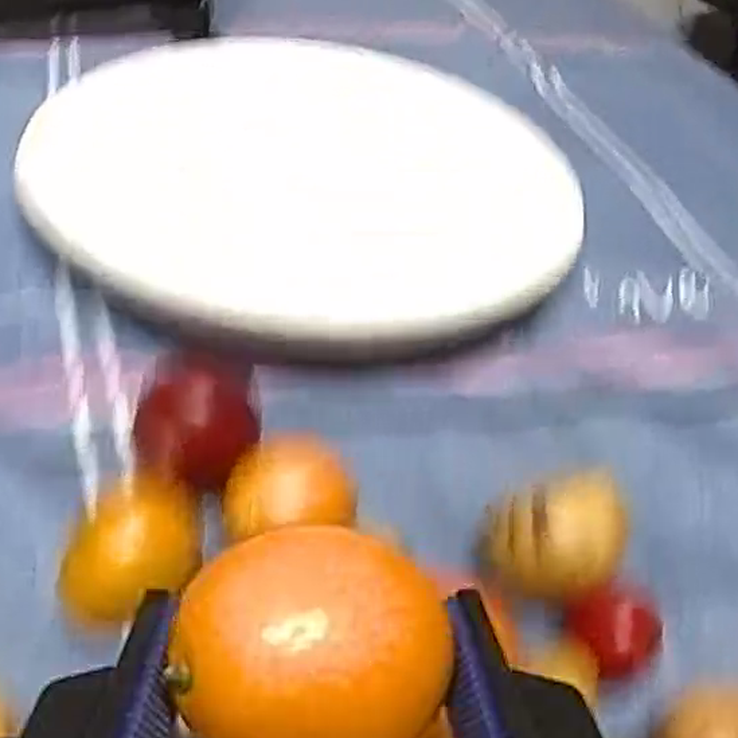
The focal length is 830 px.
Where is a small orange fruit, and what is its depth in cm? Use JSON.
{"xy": [289, 483], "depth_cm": 23.3}
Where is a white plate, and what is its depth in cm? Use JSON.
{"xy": [243, 186], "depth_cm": 38.4}
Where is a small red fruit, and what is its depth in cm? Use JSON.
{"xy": [617, 623], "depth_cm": 21.7}
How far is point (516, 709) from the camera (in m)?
0.089
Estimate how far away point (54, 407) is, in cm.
27.7
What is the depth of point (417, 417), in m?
0.295
